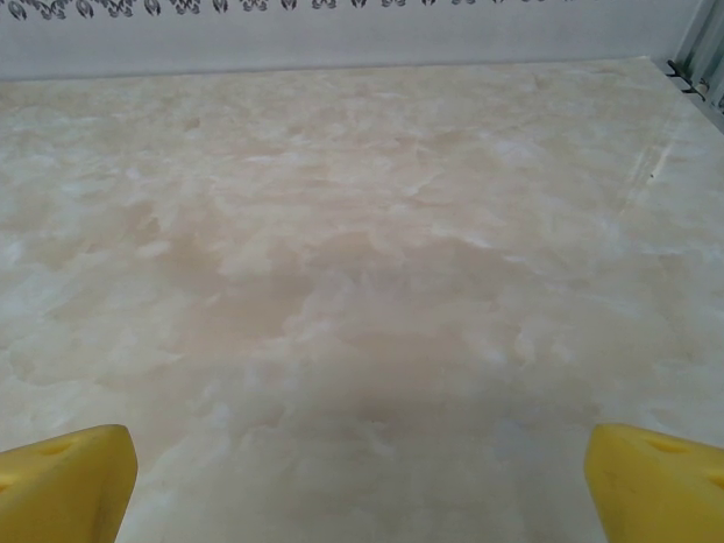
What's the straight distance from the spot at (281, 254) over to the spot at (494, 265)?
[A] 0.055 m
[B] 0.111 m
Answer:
B
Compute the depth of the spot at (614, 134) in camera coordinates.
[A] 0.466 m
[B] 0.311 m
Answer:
B
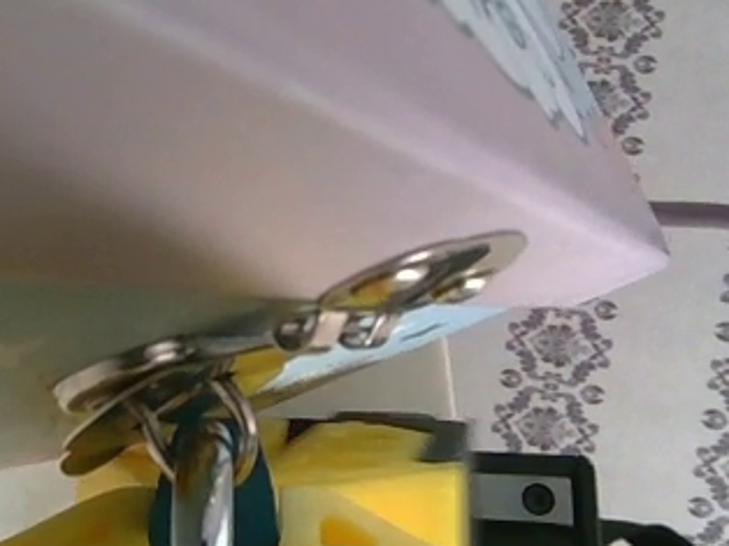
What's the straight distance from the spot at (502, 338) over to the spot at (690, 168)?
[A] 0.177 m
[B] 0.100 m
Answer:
A
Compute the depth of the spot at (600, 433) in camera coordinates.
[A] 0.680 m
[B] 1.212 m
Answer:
A
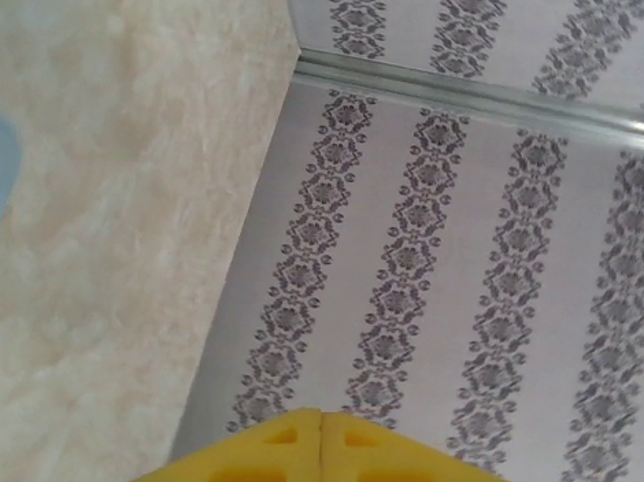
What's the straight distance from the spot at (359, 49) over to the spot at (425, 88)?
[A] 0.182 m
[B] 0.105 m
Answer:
B
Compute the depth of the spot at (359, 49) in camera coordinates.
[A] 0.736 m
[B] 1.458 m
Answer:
A
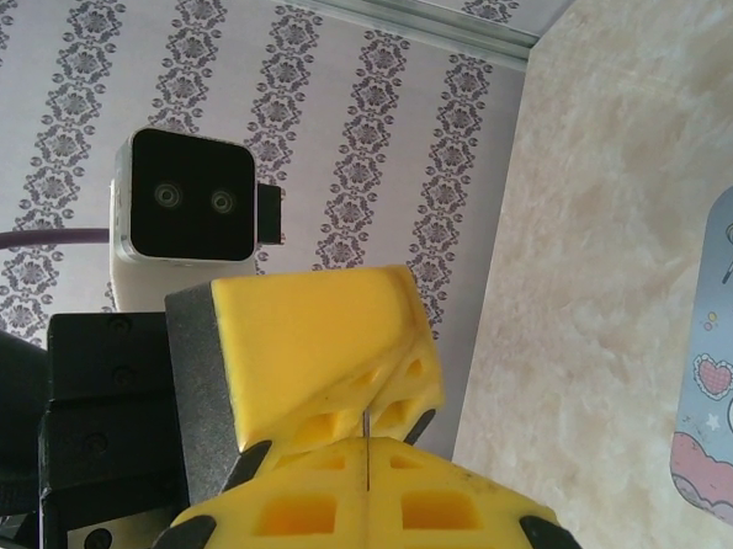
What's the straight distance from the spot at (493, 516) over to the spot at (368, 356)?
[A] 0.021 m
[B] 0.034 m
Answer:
B
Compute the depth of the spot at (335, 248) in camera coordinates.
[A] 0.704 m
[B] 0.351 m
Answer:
A
